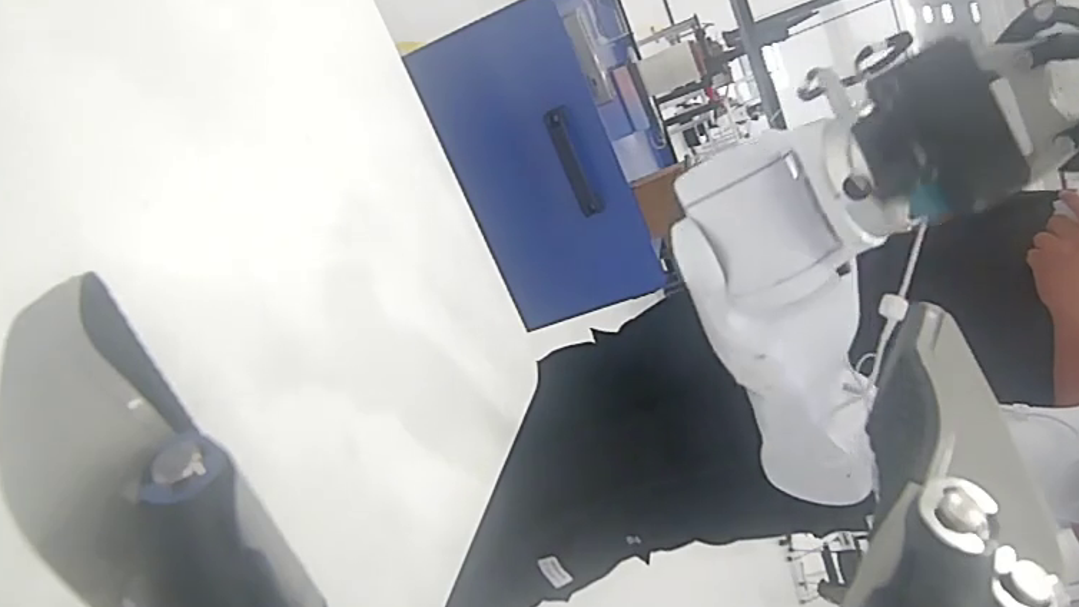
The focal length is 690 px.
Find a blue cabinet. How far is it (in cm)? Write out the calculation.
Location: (541, 158)
Opposite edges: (501, 9), (633, 300)
Size in pixels = sqrt((633 - 501)**2 + (300 - 9)**2) = 320 px
True size ~ 40.1 cm
Distance from the camera = focal length * true size / size in pixels = 690 * 40.1 / 320 = 86.5 cm
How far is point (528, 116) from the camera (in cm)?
84.9
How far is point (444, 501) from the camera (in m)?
0.539
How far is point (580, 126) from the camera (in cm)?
84.8
